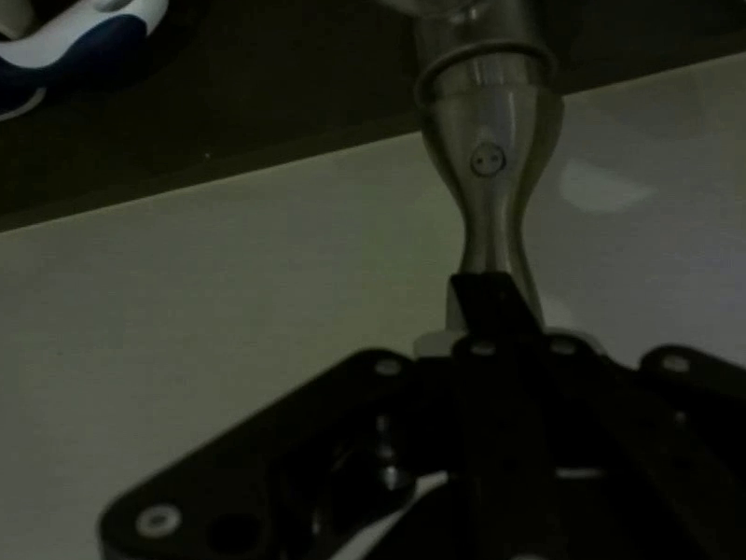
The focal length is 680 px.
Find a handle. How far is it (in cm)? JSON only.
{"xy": [98, 31], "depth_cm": 34.1}
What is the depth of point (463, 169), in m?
0.216
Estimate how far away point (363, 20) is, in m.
0.367
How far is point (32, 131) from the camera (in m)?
0.426
